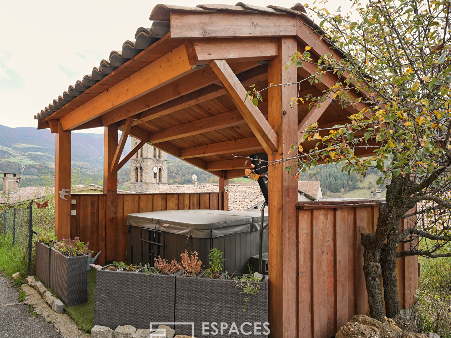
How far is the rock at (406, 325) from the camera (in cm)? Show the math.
Endpoints: (391, 318), (417, 331)
Actual span ≈ 30.5 cm
Apparent span = √((417 − 391)² + (331 − 318)²) = 29 px
Focal length ≈ 280 px
Distance = focal length × actual span / apparent span = 280 × 30.5 / 29 = 294.5 cm
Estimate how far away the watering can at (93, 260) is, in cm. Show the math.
Endpoints: (99, 251), (88, 270)
Actual span ≈ 34.1 cm
Apparent span = √((99 − 88)² + (270 − 251)²) = 22 px
Distance = focal length × actual span / apparent span = 280 × 34.1 / 22 = 434.0 cm
